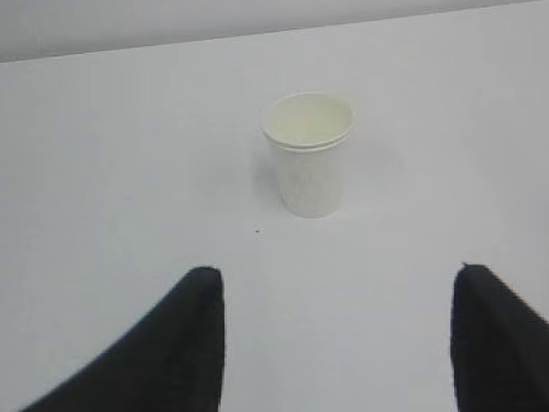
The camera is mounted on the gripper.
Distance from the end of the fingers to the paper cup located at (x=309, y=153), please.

36.3 cm

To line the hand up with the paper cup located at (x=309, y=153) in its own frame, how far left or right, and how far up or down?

left 1.7 cm / down 10.4 cm

